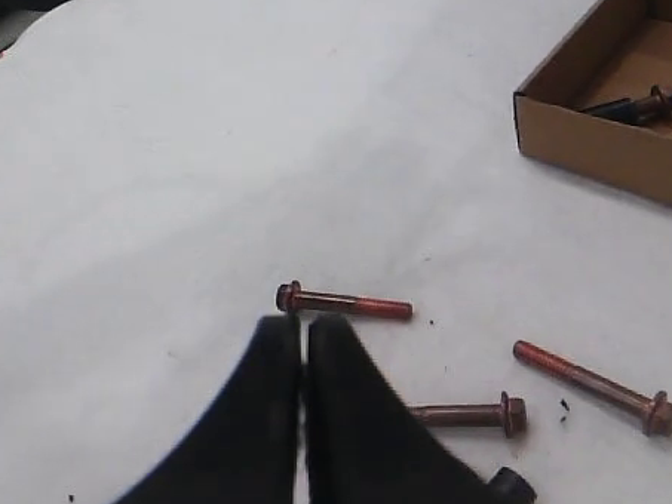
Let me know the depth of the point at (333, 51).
Around 0.549m.
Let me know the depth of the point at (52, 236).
Around 0.494m.
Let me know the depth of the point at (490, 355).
Around 0.366m.
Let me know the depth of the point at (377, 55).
Around 0.534m.
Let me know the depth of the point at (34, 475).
Around 0.384m.
